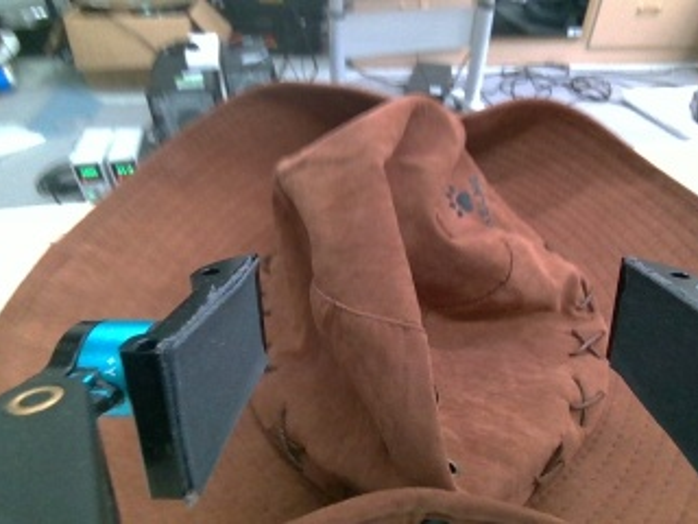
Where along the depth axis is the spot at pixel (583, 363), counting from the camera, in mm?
202 mm

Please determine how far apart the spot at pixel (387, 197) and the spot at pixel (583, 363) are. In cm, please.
12.4 cm

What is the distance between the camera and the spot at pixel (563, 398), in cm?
17.8 cm

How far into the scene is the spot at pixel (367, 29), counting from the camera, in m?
1.604 m

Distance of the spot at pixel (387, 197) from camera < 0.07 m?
no

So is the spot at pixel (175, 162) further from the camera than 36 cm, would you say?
no

